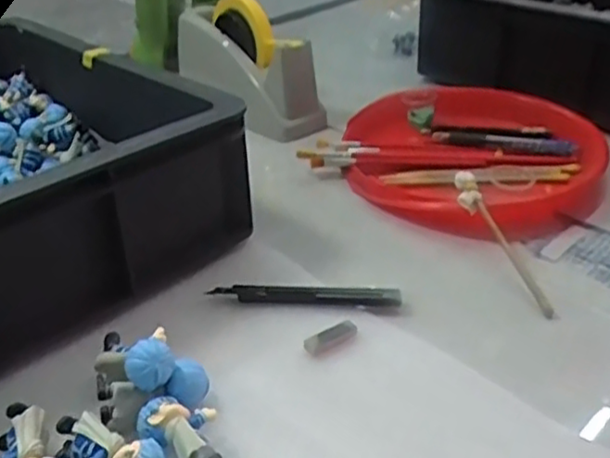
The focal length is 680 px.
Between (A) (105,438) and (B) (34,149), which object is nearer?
(A) (105,438)

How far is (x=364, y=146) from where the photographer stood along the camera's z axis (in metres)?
0.680

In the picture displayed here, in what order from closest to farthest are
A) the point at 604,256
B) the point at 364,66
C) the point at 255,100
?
the point at 604,256 → the point at 255,100 → the point at 364,66

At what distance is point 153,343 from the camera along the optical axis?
39.1 centimetres

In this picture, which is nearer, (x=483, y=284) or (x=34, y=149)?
(x=483, y=284)

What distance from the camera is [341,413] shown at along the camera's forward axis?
406 mm

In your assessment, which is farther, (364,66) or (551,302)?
(364,66)

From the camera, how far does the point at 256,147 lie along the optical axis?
0.811 meters

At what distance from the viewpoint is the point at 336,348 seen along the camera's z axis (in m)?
0.450

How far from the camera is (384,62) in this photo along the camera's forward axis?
1.047m

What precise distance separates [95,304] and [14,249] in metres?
0.079

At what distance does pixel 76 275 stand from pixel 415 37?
63.1 centimetres

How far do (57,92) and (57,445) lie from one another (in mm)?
442

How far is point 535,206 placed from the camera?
1.974ft

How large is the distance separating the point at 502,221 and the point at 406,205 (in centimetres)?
9.1

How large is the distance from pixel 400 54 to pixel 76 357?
2.296 feet

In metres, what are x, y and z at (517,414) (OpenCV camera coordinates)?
(0.125, 0.109, 0.401)

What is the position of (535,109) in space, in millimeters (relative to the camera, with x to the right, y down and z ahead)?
(247, -128, 721)

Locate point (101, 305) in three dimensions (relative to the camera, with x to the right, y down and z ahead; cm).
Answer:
(-14.4, 5.4, 48.4)

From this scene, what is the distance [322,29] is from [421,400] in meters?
0.873

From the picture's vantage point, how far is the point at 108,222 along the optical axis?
461 mm

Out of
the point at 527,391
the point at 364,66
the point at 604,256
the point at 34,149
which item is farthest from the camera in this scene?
the point at 364,66

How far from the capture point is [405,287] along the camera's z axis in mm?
504
